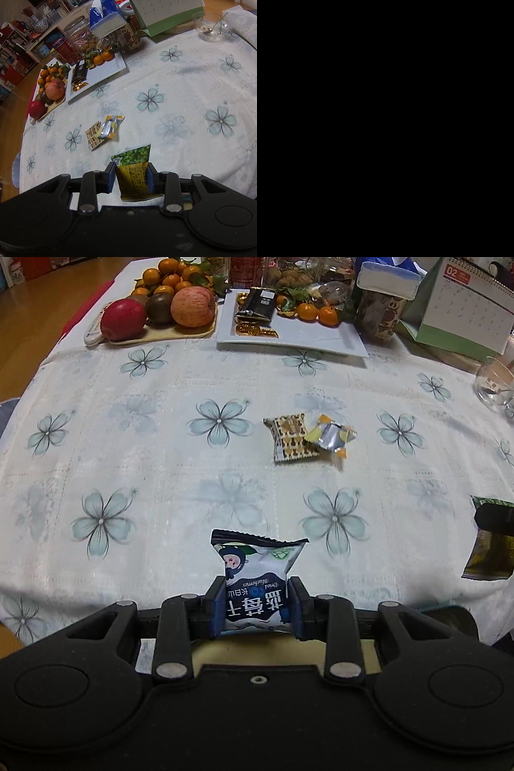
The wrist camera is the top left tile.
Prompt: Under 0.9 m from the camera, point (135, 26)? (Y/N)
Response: Y

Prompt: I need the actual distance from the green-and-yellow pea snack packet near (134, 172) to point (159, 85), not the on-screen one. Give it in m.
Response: 0.292 m

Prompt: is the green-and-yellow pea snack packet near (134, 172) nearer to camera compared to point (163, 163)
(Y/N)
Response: Y

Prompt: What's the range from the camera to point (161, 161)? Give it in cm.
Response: 28.5 cm

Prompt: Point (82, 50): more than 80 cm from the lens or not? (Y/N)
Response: N

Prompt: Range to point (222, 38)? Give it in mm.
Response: 345 mm

